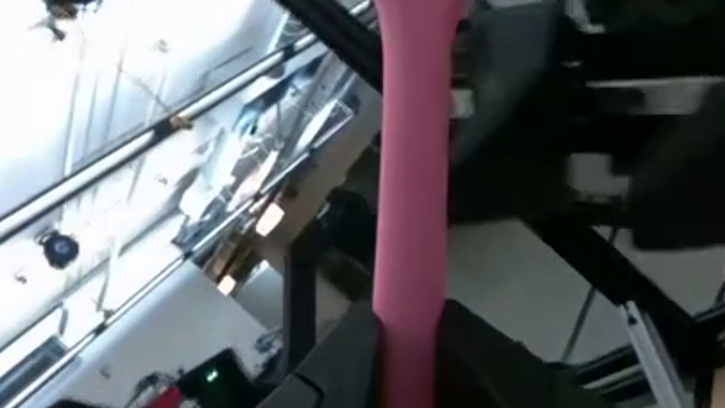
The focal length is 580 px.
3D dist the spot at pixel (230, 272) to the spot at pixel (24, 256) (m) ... 1.81
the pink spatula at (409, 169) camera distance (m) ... 0.09
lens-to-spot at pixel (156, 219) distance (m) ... 5.56
